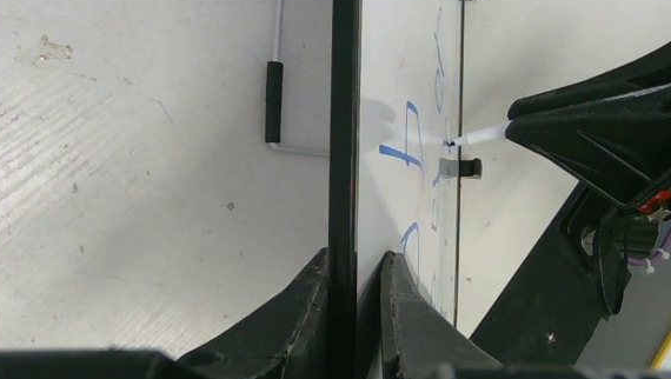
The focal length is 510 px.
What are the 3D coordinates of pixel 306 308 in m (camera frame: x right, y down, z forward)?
(-0.005, 0.023, 0.099)

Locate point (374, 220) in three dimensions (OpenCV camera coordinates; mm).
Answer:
(10, 8, 130)

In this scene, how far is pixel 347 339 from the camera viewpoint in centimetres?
11.1

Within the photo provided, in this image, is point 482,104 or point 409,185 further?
point 482,104

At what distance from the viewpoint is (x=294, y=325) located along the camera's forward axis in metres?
0.09

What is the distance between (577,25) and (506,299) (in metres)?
0.28

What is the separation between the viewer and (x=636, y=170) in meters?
0.26

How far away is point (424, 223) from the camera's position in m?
0.22

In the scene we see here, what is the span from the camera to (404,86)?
168 mm

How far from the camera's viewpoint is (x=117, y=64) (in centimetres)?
29.9

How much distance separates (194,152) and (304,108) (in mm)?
80

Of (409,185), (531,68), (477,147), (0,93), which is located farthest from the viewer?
(531,68)

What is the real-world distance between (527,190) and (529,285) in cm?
8.9

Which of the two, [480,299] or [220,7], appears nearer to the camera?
[220,7]

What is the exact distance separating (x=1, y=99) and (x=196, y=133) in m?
0.10

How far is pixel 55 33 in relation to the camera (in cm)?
28.6

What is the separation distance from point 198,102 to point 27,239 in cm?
11.9

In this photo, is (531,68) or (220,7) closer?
(220,7)

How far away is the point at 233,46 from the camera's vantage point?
33.1cm

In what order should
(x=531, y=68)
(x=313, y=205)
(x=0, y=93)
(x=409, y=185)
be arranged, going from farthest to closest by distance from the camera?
(x=531, y=68) > (x=313, y=205) > (x=0, y=93) > (x=409, y=185)

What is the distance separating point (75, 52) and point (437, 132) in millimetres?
201

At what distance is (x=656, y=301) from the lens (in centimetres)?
56.1

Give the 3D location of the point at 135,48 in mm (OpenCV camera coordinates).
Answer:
(-114, -81, 304)
